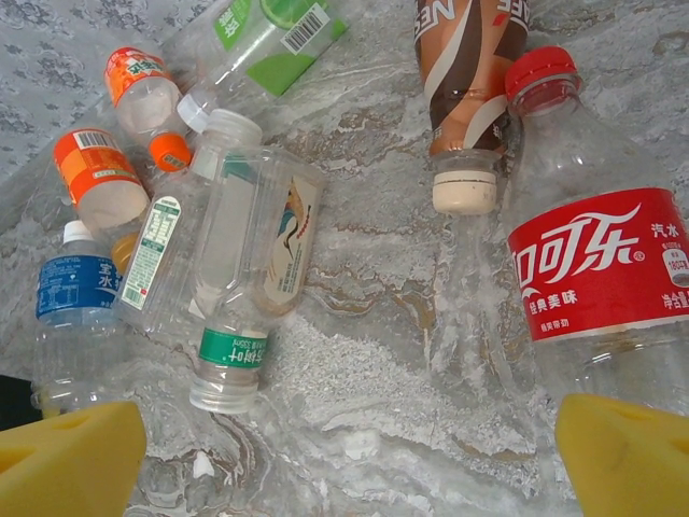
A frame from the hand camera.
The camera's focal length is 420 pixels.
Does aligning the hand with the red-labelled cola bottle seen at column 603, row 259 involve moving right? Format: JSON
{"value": true}

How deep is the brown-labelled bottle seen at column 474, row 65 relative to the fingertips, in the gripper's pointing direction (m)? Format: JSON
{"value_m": 0.153}

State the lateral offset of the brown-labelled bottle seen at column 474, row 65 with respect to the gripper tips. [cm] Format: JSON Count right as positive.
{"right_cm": 6.2}

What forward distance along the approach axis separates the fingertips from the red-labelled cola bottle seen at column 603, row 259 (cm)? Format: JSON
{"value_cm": 6.0}

